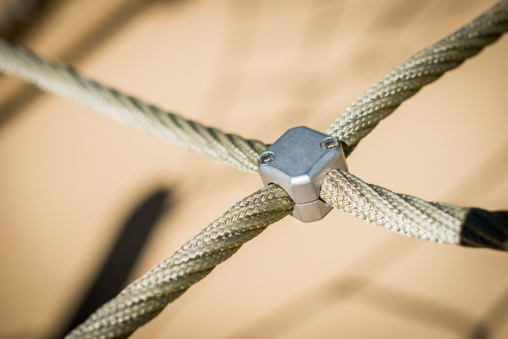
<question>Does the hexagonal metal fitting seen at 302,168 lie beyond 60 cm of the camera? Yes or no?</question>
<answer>No</answer>
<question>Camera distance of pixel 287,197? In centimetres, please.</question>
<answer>Looks like 25.9 cm.</answer>
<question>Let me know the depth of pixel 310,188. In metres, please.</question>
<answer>The depth is 0.252 m.</answer>
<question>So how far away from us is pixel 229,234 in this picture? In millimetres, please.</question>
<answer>Approximately 249 mm.</answer>
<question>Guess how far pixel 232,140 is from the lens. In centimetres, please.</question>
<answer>That's 29.0 cm.</answer>
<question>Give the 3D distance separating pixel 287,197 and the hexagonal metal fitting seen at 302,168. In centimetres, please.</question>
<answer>~1.7 cm</answer>
